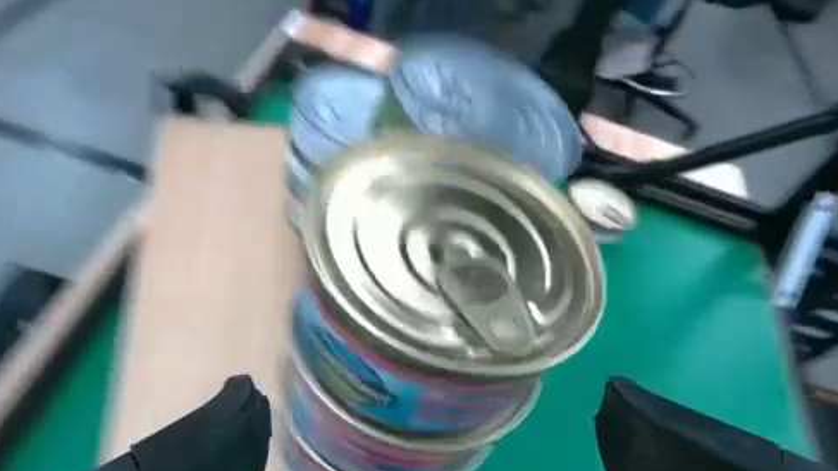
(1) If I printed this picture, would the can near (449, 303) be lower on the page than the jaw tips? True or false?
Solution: False.
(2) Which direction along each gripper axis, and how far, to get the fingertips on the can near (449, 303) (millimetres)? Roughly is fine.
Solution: 8 millimeters right; 6 millimeters up; 45 millimeters forward.
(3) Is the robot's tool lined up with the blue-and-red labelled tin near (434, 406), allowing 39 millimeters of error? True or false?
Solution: True.
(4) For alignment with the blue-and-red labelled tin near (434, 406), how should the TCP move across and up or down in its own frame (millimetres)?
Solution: 5 millimeters right; 24 millimeters down.
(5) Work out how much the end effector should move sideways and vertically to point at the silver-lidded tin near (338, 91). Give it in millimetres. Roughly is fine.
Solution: 39 millimeters left; 66 millimeters up.
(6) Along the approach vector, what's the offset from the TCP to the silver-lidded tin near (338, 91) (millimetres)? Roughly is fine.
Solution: 298 millimeters.
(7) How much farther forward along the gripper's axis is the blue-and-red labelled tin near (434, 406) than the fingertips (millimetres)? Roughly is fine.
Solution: 43 millimeters.
